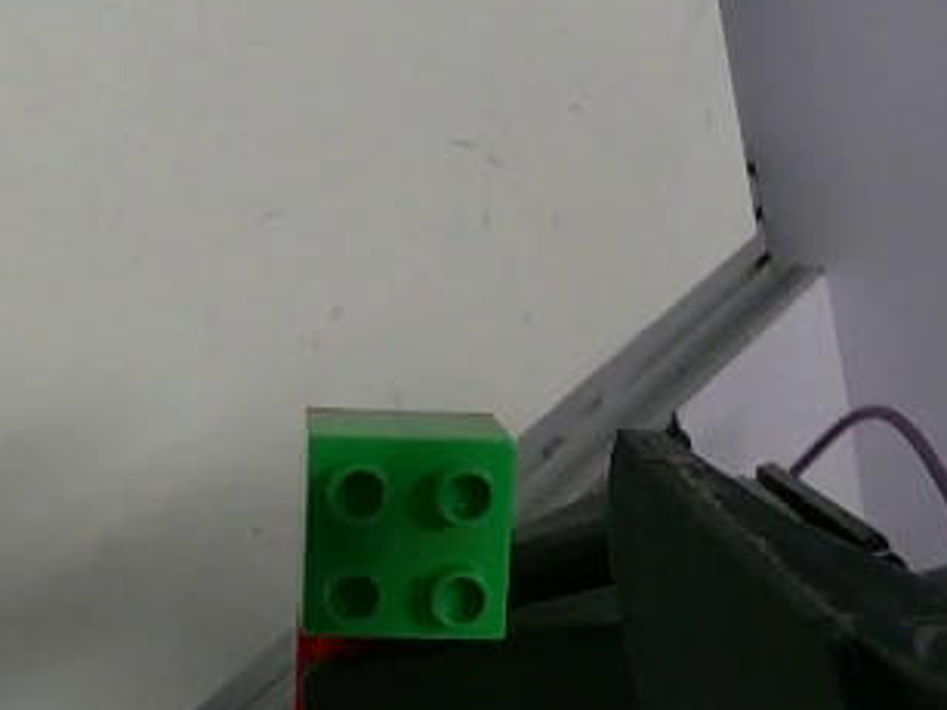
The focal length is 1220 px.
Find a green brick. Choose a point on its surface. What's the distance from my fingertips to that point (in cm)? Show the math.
Where the fingertips would meet: pixel (278, 454), depth: about 14.9 cm
Green brick: pixel (411, 492), depth: about 18.4 cm
Ahead = object depth - fingertip depth = 18.4 - 14.9 = 3.5 cm
Right of the fingertips: about 1.9 cm
Down from the fingertips: about 1.0 cm
Straight-line distance = sqrt(ahead^2 + right^2 + down^2) = sqrt(3.5^2 + 1.9^2 + 1.0^2) = 4.1 cm
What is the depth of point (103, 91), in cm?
40.5
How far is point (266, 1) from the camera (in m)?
0.45
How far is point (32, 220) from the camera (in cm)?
39.1
